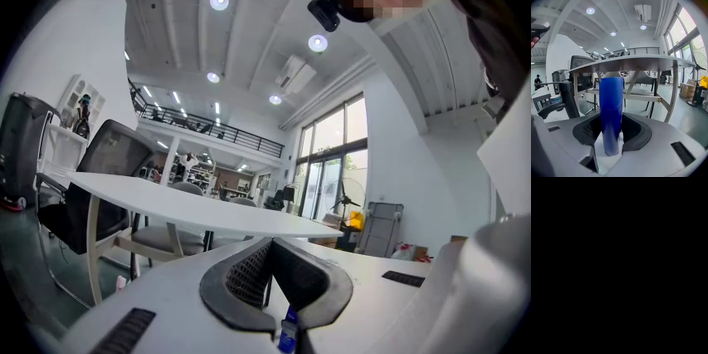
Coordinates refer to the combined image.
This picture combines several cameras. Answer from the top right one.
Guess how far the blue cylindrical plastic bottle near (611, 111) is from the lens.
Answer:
7.3cm.
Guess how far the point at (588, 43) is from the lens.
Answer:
414.0cm.
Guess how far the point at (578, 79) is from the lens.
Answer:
64.8cm.
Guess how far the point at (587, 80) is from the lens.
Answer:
83.8cm.
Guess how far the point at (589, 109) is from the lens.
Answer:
92.0cm.
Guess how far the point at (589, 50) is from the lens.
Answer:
492.7cm.
